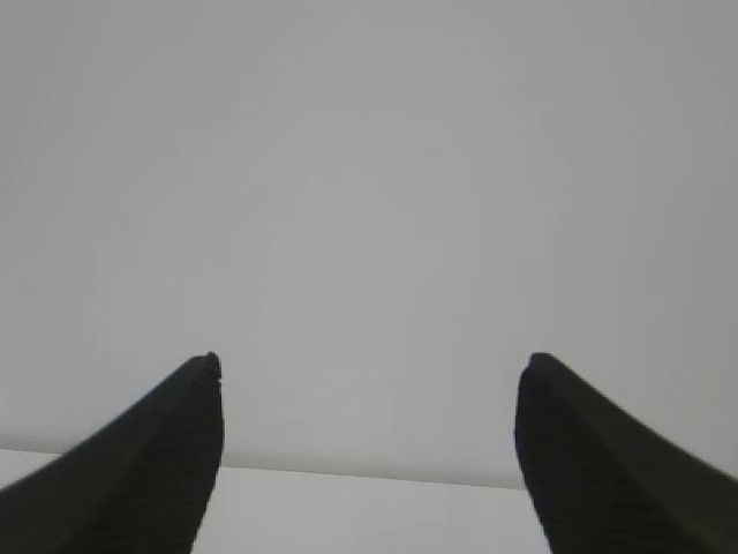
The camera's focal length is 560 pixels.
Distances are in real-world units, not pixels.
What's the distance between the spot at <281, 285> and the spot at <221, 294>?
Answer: About 5.5 centimeters
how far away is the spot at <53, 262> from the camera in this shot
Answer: About 49.4 centimeters
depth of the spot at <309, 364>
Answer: About 51.9 centimeters
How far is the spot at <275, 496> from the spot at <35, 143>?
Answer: About 36.9 centimeters
